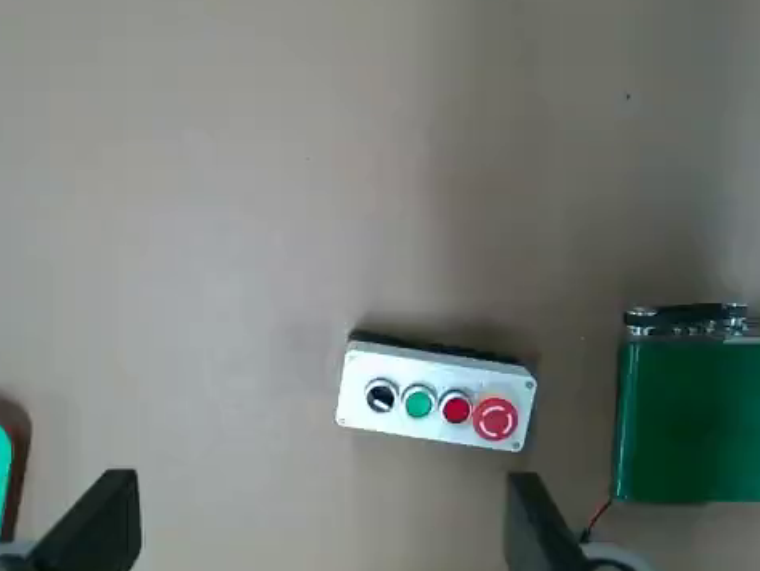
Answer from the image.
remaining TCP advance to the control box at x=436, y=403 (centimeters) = 38
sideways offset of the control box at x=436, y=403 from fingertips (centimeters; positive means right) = +7
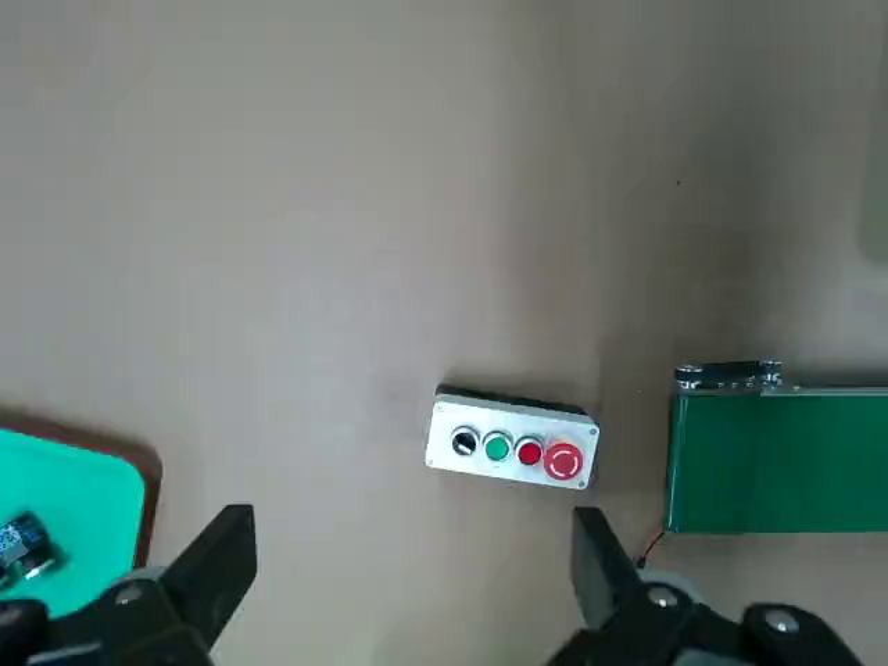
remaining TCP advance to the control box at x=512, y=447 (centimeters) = 38
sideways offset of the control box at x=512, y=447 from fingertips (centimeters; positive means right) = +7
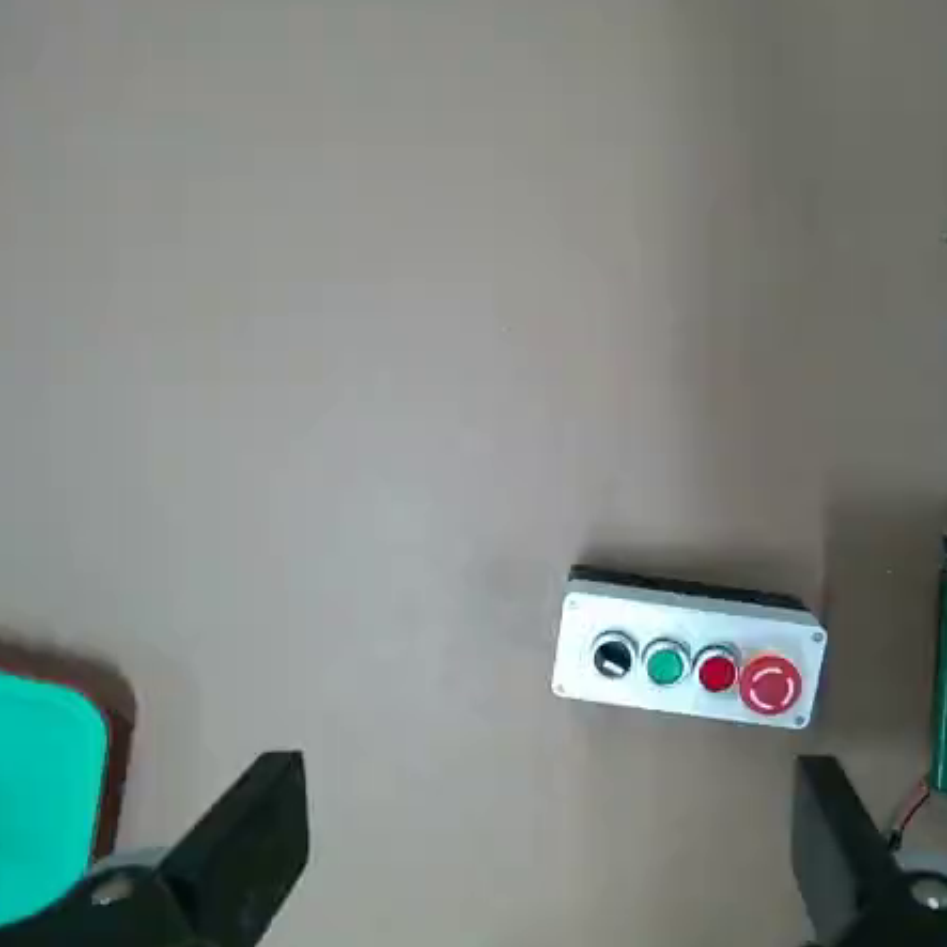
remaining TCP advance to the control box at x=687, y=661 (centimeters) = 36
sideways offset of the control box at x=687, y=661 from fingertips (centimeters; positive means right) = +6
